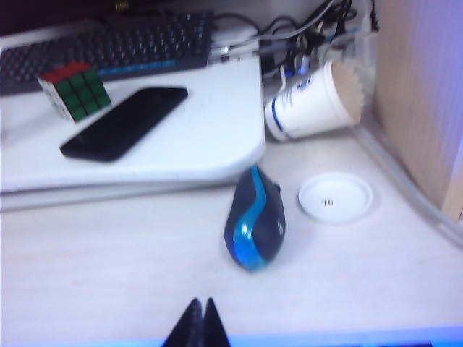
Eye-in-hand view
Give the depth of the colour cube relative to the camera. The depth is 0.421 meters.
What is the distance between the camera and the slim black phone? Looks like 0.384 meters.
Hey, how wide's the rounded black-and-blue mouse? 0.047 meters, roughly.
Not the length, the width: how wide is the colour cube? Roughly 0.069 meters.
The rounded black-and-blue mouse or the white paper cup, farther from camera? The white paper cup is further away.
